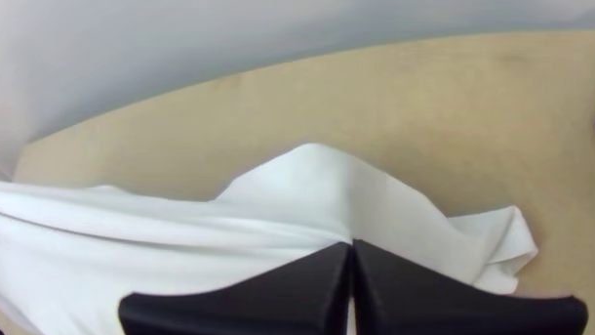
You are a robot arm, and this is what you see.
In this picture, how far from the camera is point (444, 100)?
roughly 26.2 centimeters
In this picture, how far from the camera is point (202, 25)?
roughly 34.7 centimeters
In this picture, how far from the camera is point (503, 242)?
roughly 18.9 centimeters
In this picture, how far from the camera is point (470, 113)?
roughly 24.9 centimeters
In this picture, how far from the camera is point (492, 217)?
roughly 20.0 centimeters
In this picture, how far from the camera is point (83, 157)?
roughly 37.1 centimeters
